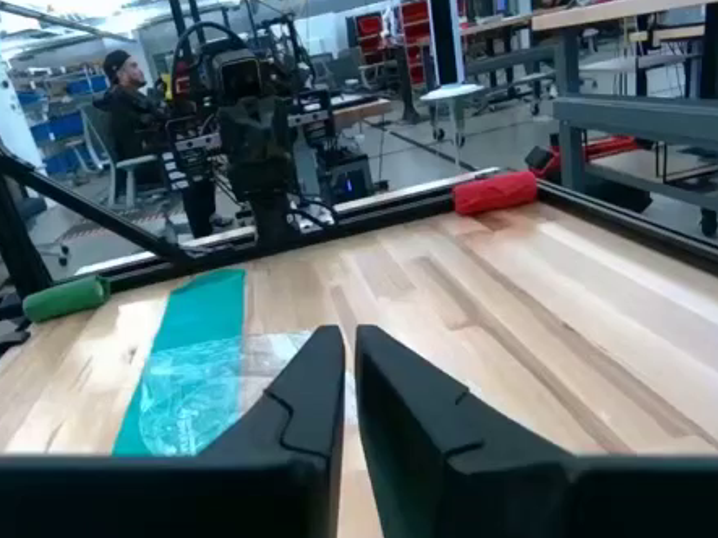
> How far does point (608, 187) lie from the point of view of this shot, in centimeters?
Looks like 237.5 cm.
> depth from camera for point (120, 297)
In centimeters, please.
Maybe 70.2 cm.
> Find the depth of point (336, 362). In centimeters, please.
The camera is 8.7 cm from point (336, 362).
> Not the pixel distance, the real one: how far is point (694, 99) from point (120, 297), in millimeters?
I get 1513 mm.
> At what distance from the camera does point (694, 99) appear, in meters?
It's roughly 1.472 m from the lens.
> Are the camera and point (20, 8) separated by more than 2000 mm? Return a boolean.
True
